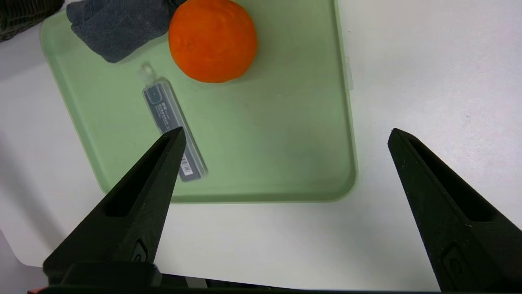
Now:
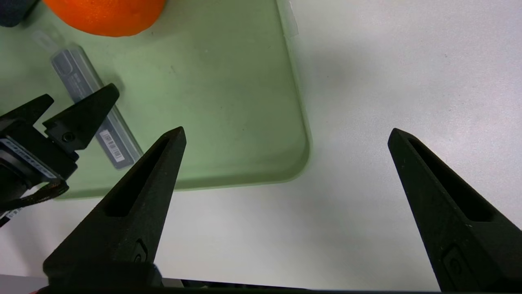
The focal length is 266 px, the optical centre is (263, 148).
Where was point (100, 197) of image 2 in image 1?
hidden
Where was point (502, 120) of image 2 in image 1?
[512, 166]
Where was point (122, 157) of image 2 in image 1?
[191, 172]
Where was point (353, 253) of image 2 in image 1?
[383, 266]
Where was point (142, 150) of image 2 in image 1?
[207, 167]
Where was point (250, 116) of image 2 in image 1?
[308, 147]
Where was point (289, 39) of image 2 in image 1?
[348, 93]
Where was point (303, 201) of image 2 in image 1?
[344, 219]
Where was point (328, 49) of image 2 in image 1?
[378, 102]
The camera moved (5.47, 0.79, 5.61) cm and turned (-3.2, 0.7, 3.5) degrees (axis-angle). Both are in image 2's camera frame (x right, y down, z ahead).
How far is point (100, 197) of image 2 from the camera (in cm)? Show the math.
Same point in image 1: hidden, so can't triangulate
Estimated depth ~ 32.7 cm
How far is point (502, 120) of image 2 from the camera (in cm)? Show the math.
Same point in image 1: (512, 166)
Lens distortion: small
Corrected for the turn = (512, 166) rotated by (3.2, -0.7, -3.5) degrees = (506, 136)
Shift in y = 136 - 120 = 16 px
Pixels from centre = 136 - 148 = -12 px
Depth = (focal length * move down - pixels from centre * move ahead) / shift = (266 * 0.79 - (-12) * 5.61) / 16 = (210.14 - (-67.32)) / 16 = 277.46 / 16 = 17.3 cm
